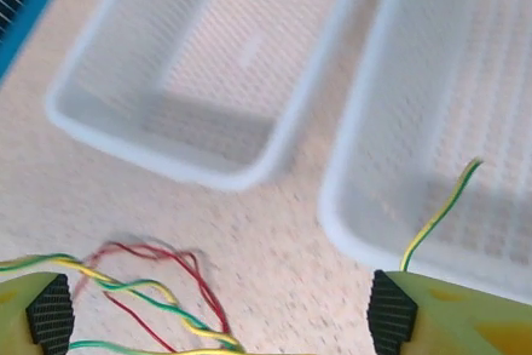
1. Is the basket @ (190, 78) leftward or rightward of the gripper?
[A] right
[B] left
B
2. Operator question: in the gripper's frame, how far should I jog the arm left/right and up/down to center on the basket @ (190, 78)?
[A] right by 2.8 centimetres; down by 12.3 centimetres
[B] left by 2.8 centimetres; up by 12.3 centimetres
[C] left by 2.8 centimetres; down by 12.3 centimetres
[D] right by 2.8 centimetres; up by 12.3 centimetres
C
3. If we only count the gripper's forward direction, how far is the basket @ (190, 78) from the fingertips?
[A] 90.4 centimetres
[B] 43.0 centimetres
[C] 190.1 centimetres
B
